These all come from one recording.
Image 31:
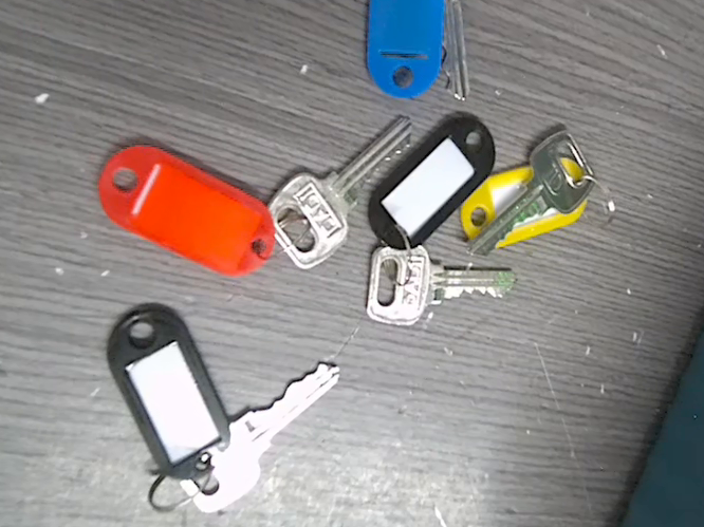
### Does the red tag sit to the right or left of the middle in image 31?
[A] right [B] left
[B] left

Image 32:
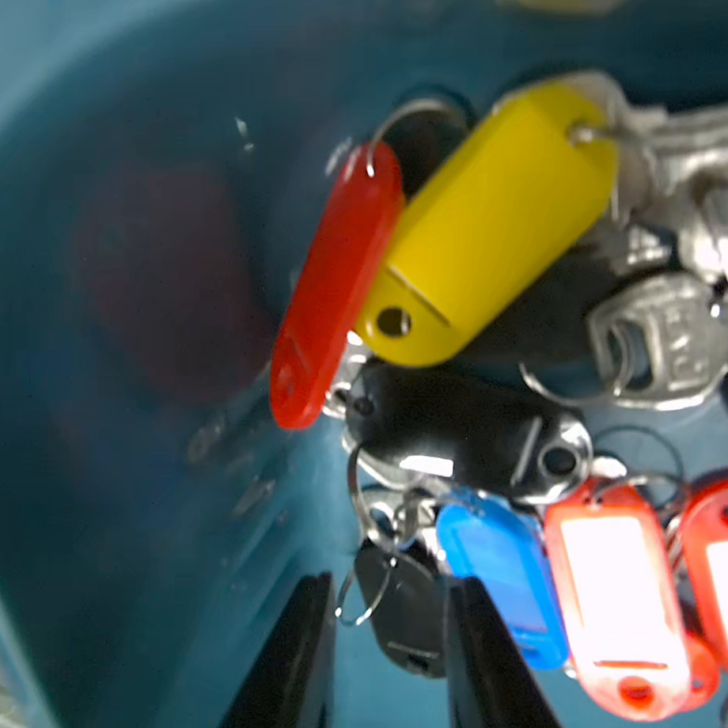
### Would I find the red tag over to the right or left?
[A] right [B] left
[A] right

